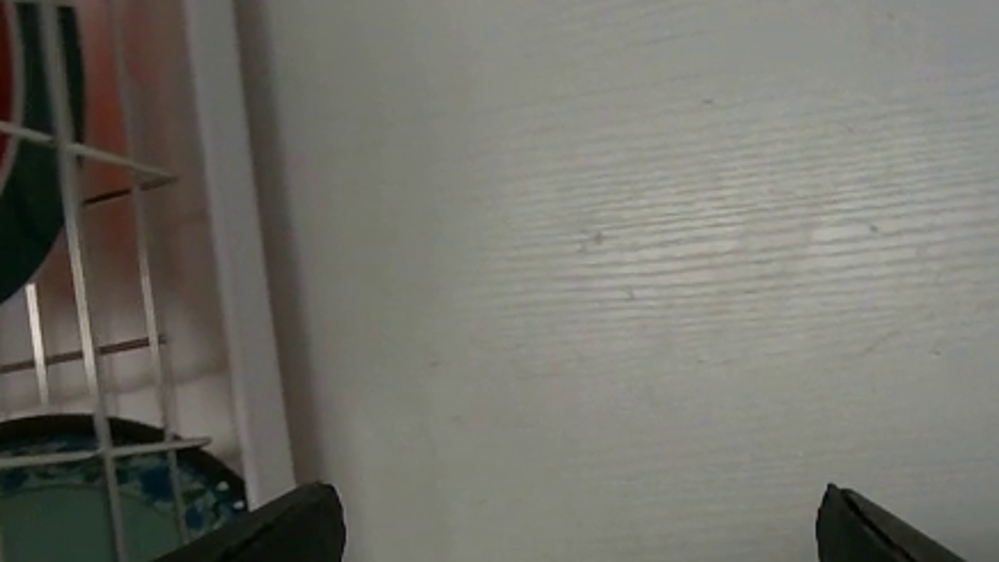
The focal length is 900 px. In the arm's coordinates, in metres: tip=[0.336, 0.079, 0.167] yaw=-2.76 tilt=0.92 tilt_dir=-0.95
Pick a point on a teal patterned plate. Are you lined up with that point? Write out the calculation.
Teal patterned plate: at (53, 505)
Spot straight below the gripper: (738, 456)
Offset right in the image ≈ -0.190 m
Offset up in the image ≈ -0.015 m
Image right, in the arm's axes = (cos(yaw), sin(yaw)) = (cos(-2.76), sin(-2.76)) = (-0.928, -0.372)
Image up, in the arm's axes = (-sin(yaw), cos(yaw)) = (0.372, -0.928)
Move = offset right × image right + offset up × image up = -0.190 × (-0.928, -0.372) + (-0.015) × (0.372, -0.928) = (0.171, 0.085) m
New position = tip + move = (0.336, 0.079) + (0.171, 0.085) = (0.507, 0.164) m
Distance to move = √(0.171² + 0.085²) = 0.191 m
Lined up (within 0.02 m)? 0.191 ≥ 0.02, so no
